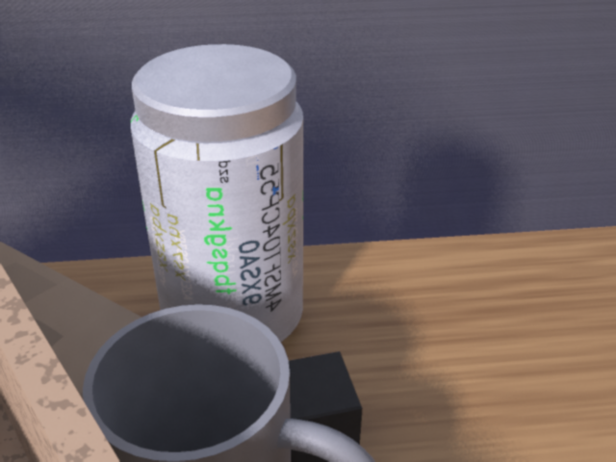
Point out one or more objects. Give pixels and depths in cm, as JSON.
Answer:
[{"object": "jar", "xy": [222, 180], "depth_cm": 28.9}]

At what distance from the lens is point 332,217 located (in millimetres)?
872

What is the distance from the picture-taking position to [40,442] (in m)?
0.204

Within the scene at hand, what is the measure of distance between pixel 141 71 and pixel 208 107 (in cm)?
4.6

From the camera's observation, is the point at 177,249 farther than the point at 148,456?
Yes

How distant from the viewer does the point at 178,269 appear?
32.3 centimetres

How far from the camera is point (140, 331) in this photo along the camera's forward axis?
25.5cm

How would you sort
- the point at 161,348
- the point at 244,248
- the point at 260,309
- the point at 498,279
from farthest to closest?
1. the point at 498,279
2. the point at 260,309
3. the point at 244,248
4. the point at 161,348

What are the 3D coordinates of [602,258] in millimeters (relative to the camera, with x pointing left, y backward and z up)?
(-176, -425, -16)

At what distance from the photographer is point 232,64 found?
1.017 ft

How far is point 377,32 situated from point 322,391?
1.706ft

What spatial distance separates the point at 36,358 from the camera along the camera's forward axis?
0.197 meters

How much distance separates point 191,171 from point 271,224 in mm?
46

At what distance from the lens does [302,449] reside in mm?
231

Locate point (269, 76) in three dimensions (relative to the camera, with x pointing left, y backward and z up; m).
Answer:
(0.016, -0.300, 0.065)

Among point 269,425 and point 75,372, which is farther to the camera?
point 75,372

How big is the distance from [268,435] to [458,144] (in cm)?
65.5

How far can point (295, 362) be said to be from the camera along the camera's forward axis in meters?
0.312
